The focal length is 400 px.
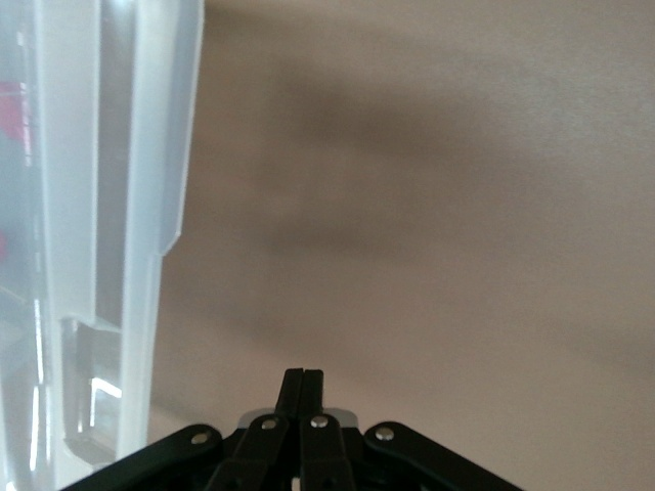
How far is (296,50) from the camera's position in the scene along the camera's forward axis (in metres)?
0.277

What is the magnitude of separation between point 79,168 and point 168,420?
1.253 ft

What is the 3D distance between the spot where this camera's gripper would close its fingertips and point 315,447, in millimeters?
61

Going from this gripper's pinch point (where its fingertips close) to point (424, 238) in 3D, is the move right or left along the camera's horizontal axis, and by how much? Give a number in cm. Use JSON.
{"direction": "right", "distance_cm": 8.0}

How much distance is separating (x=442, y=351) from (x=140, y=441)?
0.723 ft

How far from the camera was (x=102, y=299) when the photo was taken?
0.541ft

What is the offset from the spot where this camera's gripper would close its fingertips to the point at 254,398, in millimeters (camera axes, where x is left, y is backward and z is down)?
(65, -229, 91)

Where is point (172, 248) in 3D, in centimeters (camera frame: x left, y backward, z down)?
(14.7, -36.8, 0.1)

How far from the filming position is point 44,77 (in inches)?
5.80

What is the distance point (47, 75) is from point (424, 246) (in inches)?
9.28

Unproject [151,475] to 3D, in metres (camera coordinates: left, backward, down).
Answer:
(0.043, -0.094, 0.055)

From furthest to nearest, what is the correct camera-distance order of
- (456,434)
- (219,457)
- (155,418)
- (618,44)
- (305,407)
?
(155,418) > (456,434) > (618,44) > (305,407) > (219,457)

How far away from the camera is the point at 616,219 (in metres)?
0.247

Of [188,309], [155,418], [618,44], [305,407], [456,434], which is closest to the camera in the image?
[305,407]

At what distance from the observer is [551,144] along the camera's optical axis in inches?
9.69

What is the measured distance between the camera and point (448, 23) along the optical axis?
243 millimetres

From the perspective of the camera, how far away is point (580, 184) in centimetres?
24.8

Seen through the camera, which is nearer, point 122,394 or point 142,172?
point 142,172

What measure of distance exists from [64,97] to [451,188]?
223 millimetres

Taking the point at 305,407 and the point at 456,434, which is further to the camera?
the point at 456,434

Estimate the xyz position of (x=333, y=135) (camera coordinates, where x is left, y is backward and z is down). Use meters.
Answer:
(-0.002, -0.288, -0.081)

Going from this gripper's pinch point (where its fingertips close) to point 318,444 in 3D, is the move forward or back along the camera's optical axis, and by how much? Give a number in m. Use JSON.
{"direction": "back", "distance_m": 0.059}

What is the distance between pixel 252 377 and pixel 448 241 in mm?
231

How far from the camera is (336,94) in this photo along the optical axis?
0.278 m

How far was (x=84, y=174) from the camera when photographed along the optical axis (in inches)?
6.12

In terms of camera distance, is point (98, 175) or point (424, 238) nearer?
point (98, 175)

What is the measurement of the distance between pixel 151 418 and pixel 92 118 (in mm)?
408
